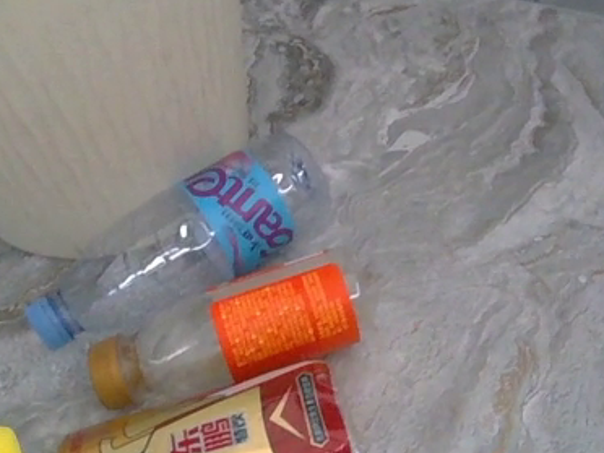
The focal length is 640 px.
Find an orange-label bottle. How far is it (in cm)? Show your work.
Position in the image: (293, 320)
Edges: (219, 344), (352, 301)
Apparent size = √((352 − 219)² + (344 − 301)²) = 140 px
True size ≈ 7.5 cm
Distance = focal length × true size ÷ apparent size = 640 × 7.5 ÷ 140 = 34.3 cm
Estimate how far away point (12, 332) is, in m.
0.409
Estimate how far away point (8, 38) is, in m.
0.290
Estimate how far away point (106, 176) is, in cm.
38.1
